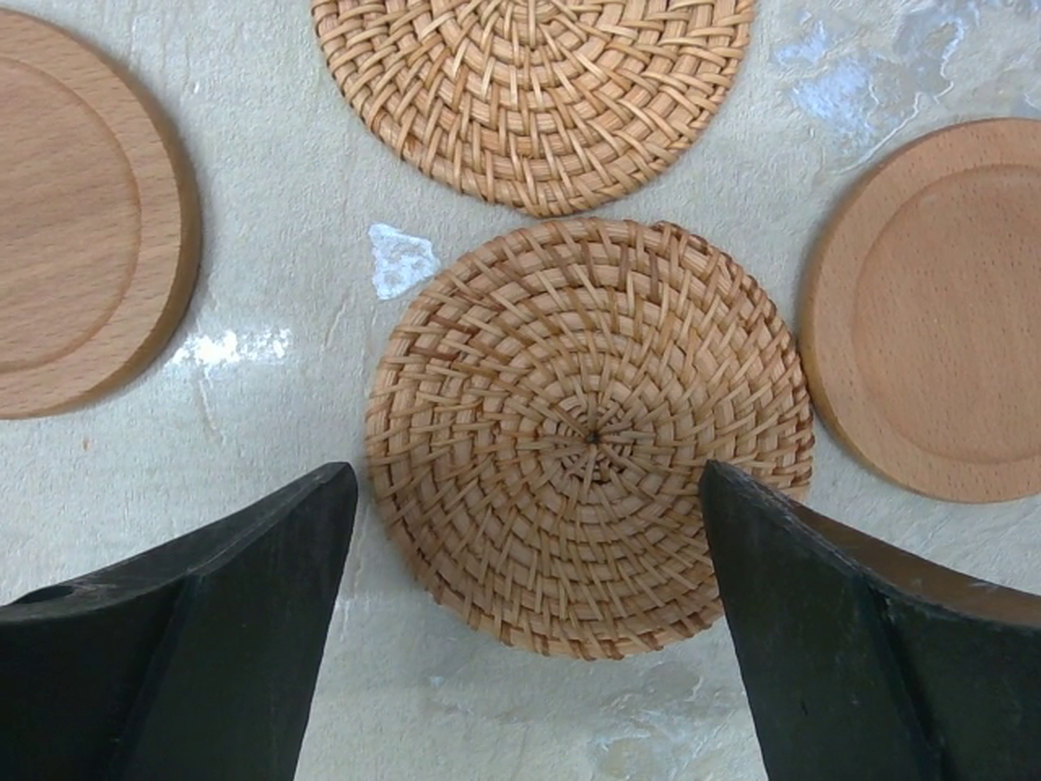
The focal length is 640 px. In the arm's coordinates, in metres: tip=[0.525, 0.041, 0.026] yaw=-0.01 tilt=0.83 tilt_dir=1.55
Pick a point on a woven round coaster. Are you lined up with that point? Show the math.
Woven round coaster: pixel (589, 431)
Spot straight below the gripper: (527, 475)
Error right in the picture ~ 0.014 m
Error up in the picture ~ 0.010 m
Picture right, in the arm's axes = (cos(yaw), sin(yaw)) = (cos(-0.01), sin(-0.01)) = (1.000, -0.010)
Picture up, in the arm's axes = (-sin(yaw), cos(yaw)) = (0.010, 1.000)
Move = error right * picture right + error up * picture up = 0.014 * (1.000, -0.010) + 0.010 * (0.010, 1.000) = (0.014, 0.010) m
Target = tip + move = (0.525, 0.041) + (0.014, 0.010) = (0.539, 0.051) m
Distance to move = sqrt(0.014**2 + 0.010**2) = 0.017 m
Lined up (within 0.02 m)? 0.017 < 0.02, so yes
